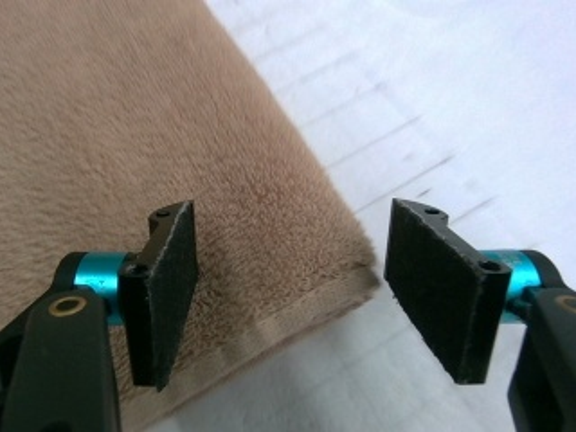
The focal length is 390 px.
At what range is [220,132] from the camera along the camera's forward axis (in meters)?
0.124

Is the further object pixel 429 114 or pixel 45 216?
pixel 429 114

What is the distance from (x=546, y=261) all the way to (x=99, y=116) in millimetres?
137

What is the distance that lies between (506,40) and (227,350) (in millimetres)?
165

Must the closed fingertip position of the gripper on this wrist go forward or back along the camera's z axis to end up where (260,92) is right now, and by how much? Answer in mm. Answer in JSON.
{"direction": "forward", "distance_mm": 21}

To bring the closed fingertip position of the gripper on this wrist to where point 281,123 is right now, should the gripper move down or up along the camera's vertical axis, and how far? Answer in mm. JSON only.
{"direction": "up", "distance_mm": 36}

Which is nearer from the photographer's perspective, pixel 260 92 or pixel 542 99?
pixel 260 92

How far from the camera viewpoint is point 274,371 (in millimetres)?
109

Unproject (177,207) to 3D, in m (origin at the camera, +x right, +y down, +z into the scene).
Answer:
(-0.027, -0.002, 0.091)

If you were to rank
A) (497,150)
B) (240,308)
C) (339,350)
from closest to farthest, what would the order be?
(240,308) → (339,350) → (497,150)

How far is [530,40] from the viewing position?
0.168 meters

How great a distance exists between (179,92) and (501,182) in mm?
117

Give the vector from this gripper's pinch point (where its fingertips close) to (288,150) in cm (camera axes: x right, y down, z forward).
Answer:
(0.2, -2.6, 0.5)

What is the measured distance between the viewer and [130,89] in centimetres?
14.0

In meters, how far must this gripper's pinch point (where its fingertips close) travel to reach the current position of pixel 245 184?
0.019

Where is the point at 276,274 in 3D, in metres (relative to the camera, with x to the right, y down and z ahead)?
(-0.003, 0.014, 0.098)

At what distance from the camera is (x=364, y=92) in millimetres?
157

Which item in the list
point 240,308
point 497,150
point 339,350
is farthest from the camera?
point 497,150

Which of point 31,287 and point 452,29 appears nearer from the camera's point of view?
point 31,287

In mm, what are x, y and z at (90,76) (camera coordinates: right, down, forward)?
(-77, -55, 145)

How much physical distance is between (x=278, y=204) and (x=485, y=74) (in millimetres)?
110

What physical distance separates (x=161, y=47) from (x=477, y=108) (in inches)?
4.88

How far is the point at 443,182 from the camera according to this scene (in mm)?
143

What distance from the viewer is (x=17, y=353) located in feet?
0.200

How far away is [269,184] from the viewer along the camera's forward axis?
11.1 cm

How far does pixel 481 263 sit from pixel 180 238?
60mm

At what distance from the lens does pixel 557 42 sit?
0.168m
